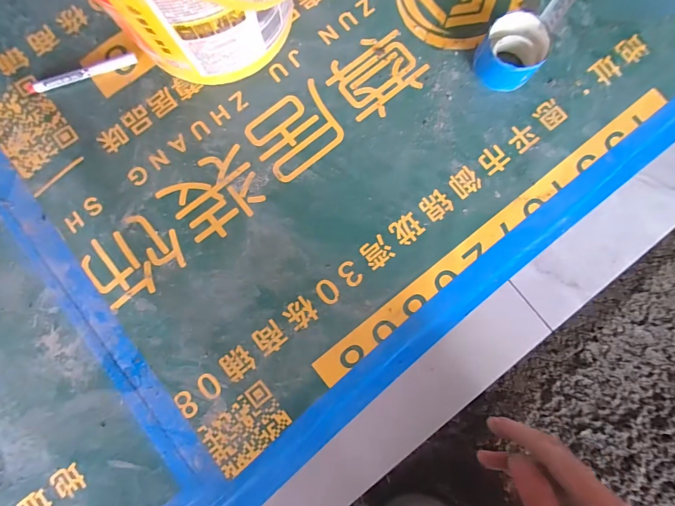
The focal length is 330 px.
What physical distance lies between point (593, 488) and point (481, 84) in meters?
0.427

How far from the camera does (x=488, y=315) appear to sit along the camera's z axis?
399 millimetres

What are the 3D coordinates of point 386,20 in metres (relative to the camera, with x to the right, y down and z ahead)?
(0.065, -0.306, 0.430)

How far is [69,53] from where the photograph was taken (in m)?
0.435

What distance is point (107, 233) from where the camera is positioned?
1.339ft

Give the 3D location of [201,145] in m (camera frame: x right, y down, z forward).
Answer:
(-0.173, -0.137, 0.420)

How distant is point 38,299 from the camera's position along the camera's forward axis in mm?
404

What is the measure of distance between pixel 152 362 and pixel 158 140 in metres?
0.276

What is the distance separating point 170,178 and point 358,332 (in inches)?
11.93

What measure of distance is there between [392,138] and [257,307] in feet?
0.888

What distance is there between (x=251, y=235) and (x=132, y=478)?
0.312 metres

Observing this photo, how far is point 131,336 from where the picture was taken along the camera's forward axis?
400 mm

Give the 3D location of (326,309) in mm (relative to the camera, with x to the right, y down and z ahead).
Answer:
(-13, 69, 400)

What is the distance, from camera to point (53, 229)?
16.28 inches

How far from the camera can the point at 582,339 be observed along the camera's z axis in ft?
1.285

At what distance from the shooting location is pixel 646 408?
1.243 feet

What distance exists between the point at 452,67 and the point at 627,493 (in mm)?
538

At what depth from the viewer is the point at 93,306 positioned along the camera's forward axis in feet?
1.326
